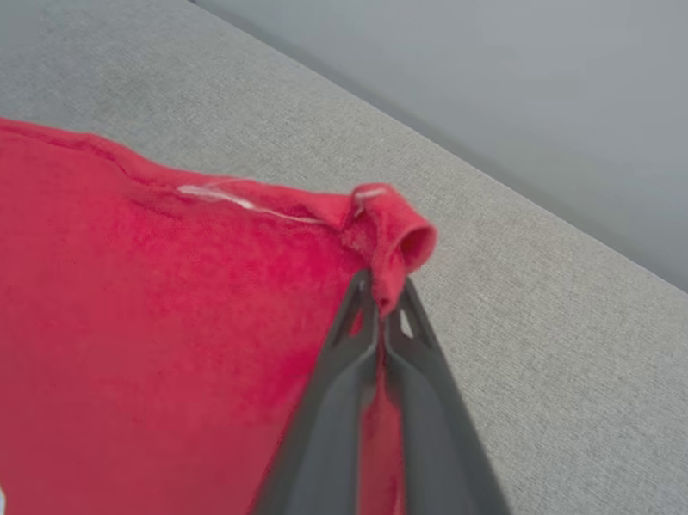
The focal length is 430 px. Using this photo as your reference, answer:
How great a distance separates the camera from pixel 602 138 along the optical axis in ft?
1.414

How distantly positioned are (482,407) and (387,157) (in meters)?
0.191

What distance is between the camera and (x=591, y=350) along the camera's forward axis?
271 mm

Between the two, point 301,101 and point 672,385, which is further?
point 301,101

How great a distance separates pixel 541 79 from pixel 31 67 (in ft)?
1.523

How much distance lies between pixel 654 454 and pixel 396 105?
498 mm

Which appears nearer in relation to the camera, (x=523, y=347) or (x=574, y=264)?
(x=523, y=347)

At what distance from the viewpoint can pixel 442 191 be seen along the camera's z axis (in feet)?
1.048

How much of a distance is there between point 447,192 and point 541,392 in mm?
154

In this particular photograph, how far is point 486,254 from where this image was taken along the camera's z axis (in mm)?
295

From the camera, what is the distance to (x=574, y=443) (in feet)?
0.791

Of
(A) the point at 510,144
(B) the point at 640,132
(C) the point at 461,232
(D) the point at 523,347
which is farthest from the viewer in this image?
(A) the point at 510,144

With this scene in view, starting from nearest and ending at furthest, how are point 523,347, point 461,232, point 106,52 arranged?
point 523,347 → point 461,232 → point 106,52

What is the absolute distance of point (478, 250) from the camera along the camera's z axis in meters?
0.296

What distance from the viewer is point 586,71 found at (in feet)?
1.287

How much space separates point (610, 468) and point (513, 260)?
137mm

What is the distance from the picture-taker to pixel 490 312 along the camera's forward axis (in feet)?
0.896

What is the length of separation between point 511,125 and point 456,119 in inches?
2.99

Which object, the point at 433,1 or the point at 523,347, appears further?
the point at 433,1

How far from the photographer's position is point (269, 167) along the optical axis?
30.4 cm

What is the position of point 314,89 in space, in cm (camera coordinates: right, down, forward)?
(-2.5, -14.3, 35.7)

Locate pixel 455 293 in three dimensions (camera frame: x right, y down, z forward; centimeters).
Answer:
(7.3, 2.4, 27.6)

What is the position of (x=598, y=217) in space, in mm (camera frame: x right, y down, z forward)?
(312, -48, 500)
